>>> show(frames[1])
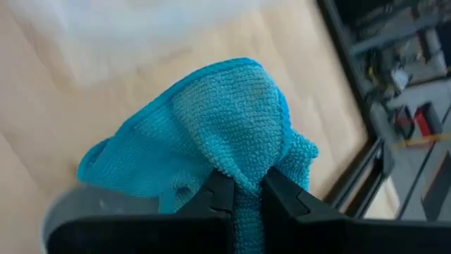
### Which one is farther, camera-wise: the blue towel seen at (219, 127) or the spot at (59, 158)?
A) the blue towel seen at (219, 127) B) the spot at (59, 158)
B

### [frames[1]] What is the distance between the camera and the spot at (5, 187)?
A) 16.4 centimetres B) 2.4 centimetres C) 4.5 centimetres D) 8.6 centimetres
A

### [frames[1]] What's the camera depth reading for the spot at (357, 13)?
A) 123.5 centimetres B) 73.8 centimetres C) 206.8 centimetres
C

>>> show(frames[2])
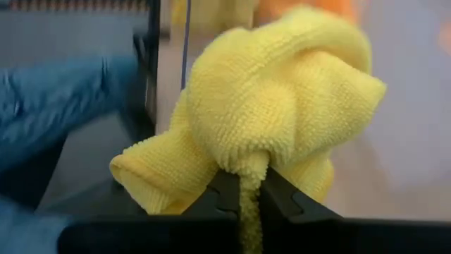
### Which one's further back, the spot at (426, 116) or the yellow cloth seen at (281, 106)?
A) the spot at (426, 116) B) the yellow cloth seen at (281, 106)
A

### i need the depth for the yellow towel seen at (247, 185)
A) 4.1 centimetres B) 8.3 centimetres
B

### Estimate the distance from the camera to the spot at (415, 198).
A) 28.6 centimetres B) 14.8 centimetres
A

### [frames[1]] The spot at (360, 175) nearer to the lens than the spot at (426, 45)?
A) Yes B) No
A

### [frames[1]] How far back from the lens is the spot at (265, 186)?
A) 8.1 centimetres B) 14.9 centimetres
A

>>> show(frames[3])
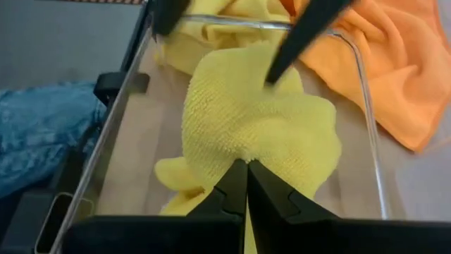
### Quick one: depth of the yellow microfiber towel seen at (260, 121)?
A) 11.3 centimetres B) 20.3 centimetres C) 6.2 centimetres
A

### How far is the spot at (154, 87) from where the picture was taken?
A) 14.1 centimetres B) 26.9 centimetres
B

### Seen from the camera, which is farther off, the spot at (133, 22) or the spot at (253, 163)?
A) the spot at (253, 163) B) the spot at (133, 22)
B

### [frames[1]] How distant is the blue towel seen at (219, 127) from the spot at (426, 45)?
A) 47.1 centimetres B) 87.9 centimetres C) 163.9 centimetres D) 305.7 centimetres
D

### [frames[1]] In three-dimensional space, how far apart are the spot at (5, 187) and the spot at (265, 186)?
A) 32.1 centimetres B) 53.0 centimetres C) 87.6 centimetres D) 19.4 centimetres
D

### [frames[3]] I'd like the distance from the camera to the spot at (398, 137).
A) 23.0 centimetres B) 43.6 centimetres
A

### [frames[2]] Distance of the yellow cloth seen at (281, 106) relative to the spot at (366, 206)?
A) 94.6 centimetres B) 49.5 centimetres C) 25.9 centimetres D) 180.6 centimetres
C

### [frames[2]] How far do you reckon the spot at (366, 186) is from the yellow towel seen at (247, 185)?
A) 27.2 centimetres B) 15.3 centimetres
A

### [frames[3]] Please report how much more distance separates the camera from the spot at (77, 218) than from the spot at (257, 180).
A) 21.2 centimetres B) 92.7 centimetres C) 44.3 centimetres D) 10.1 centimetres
D

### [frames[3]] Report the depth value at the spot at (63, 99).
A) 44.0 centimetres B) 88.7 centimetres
A

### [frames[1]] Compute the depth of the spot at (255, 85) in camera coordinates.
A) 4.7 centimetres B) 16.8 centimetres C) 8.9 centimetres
C

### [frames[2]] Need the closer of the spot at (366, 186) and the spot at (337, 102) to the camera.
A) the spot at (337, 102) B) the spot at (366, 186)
A

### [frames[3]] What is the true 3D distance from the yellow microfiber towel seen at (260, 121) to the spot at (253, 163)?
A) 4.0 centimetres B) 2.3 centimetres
B

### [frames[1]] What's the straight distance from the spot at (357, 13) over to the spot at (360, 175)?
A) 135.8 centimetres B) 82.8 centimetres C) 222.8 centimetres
C

